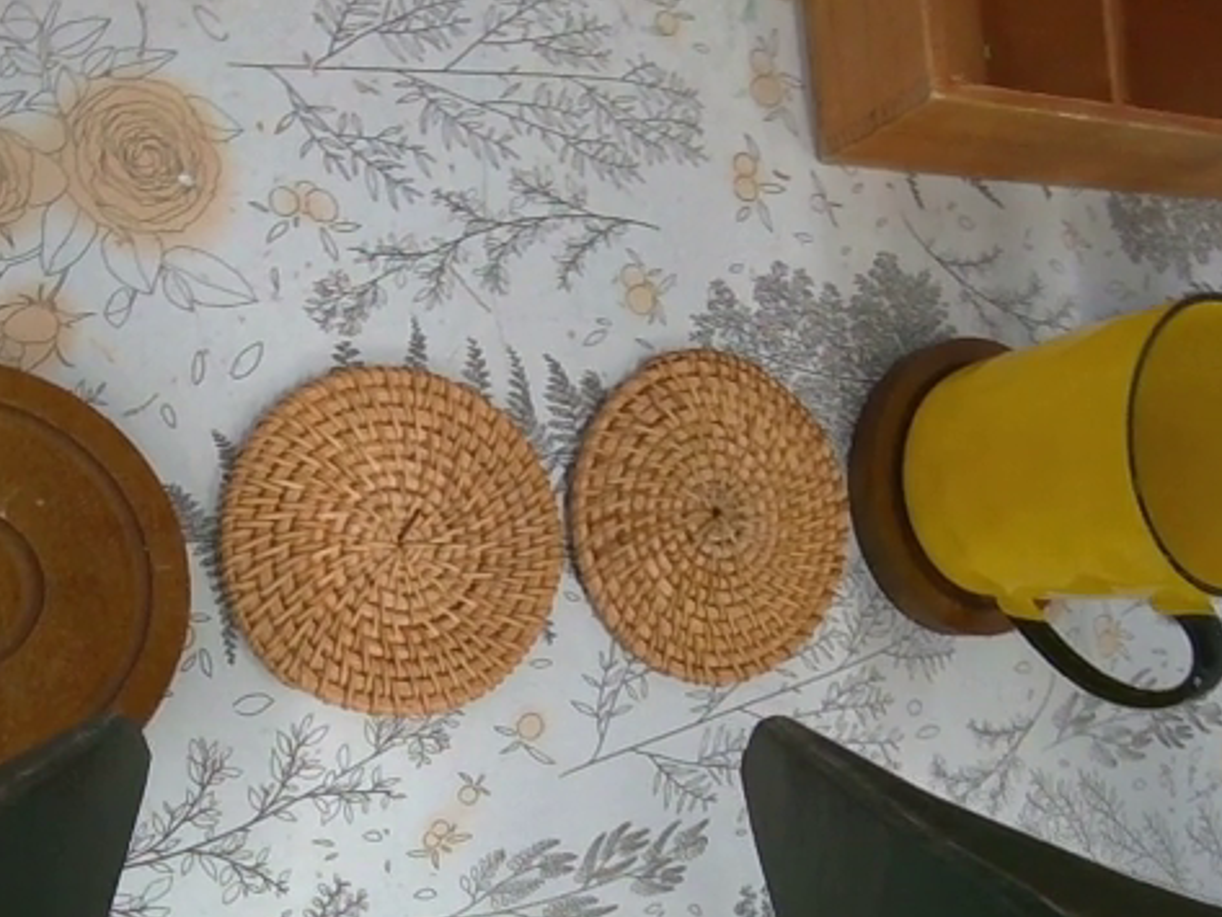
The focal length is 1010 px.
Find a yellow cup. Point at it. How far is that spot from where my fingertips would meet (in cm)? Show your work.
Where the fingertips would meet: at (441, 734), depth ≈ 14.9 cm
Yellow cup: at (1107, 463), depth ≈ 27.5 cm
Forward = object depth − fingertip depth = 27.5 − 14.9 = 12.6 cm
Right of the fingertips ≈ 18.1 cm
Down from the fingertips ≈ -5.9 cm
Distance = √(forward² + right² + down²) = √(12.6² + 18.1² + (-5.9)²) = 22.8 cm
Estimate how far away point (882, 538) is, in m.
0.344
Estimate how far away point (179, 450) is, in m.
0.261
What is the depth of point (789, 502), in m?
0.333
